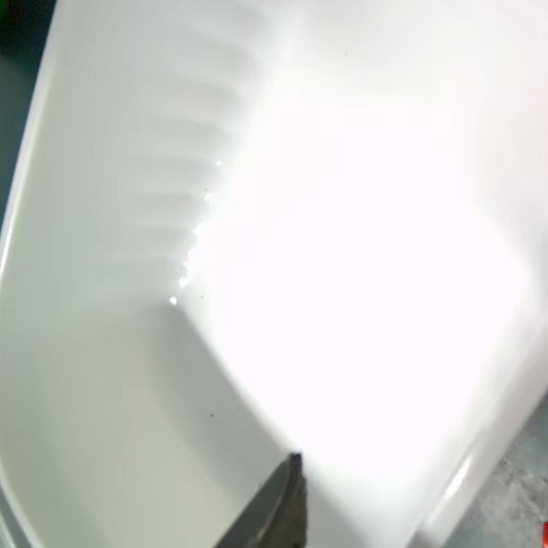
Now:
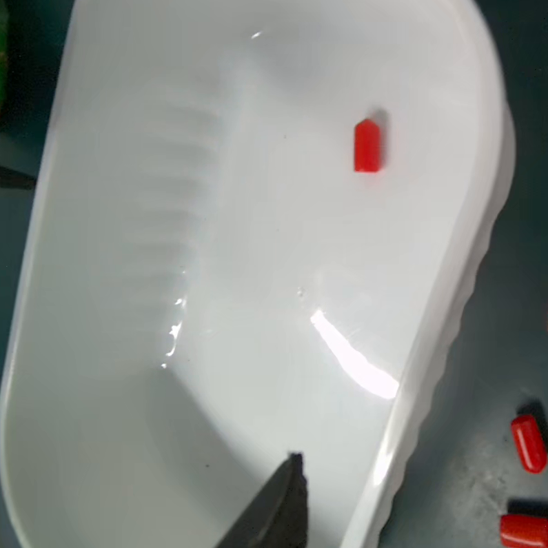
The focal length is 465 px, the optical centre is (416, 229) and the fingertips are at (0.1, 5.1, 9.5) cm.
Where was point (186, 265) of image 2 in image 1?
[209, 188]
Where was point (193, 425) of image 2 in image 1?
[202, 373]
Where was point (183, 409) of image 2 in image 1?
[191, 353]
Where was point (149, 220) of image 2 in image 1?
[167, 132]
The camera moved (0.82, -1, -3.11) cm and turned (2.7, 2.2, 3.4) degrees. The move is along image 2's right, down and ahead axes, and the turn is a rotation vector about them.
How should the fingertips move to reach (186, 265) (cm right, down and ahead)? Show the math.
Match in image 1: (209, 188)
Lens distortion: small, but non-square pixels can throw off triangulation
Estimated depth ≈ 23.9 cm
Right of the camera ≈ -11.9 cm
Down from the camera ≈ 1.7 cm
From the fingertips = (right, down, depth) - fingertips = (-11.9, 1.7, 23.9) - (0.1, 5.1, 9.5) = (-12.0, -3.4, 14.4) cm
Would closing now pinch that exact spot? no
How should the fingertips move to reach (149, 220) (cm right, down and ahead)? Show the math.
Match in image 1: (167, 132)
Lens distortion: small, but non-square pixels can throw off triangulation
Estimated depth ≈ 22.2 cm
Right of the camera = (x - centre x) · depth / focal length = (149 - 416) · 22.2 / 465 = -12.7 cm
Down from the camera = (y - centre y) · depth / focal length = (220 - 229) · 22.2 / 465 = -0.4 cm
From the fingertips = (right, down, depth) - fingertips = (-12.7, -0.4, 22.2) - (0.1, 5.1, 9.5) = (-12.8, -5.5, 12.7) cm
Would closing now pinch that exact spot? no
